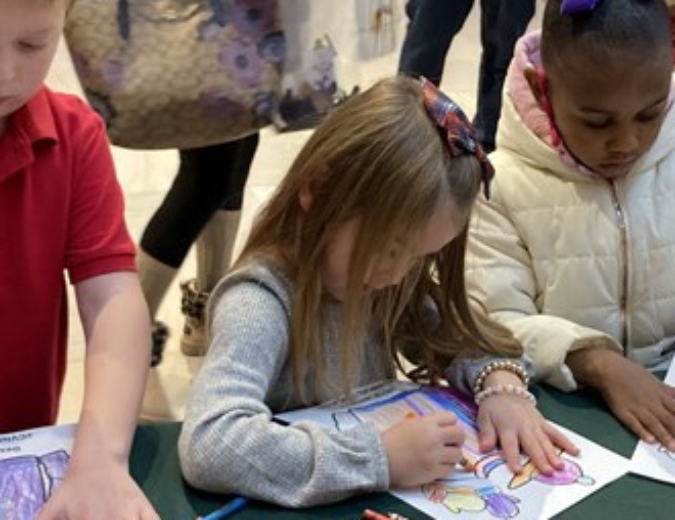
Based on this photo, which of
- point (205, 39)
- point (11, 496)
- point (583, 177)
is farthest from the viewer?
point (205, 39)

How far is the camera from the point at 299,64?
7.25 feet

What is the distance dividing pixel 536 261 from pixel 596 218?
10 centimetres

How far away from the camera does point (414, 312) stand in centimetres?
145

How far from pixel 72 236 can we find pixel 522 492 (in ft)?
1.92

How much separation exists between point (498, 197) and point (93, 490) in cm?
78

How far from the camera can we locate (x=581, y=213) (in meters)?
1.60

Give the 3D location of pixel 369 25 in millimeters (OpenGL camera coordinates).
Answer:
(64, 472, -2327)

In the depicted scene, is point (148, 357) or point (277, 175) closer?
point (148, 357)

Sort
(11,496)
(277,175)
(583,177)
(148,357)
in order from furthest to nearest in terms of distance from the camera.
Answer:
(277,175), (583,177), (148,357), (11,496)

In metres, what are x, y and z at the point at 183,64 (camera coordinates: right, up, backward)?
(-0.28, 0.35, -2.06)

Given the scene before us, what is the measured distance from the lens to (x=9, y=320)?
1320 millimetres

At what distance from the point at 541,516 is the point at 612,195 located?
60cm

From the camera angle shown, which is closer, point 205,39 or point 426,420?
point 426,420

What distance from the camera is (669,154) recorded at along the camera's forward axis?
1629 mm

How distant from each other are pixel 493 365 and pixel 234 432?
391mm

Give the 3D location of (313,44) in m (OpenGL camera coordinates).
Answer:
(-0.05, 0.42, -2.23)

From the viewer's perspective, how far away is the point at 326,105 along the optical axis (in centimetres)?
226

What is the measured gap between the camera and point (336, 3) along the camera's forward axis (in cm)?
222

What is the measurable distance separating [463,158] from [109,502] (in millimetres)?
530

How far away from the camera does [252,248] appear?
4.39ft

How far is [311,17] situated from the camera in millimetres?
2197
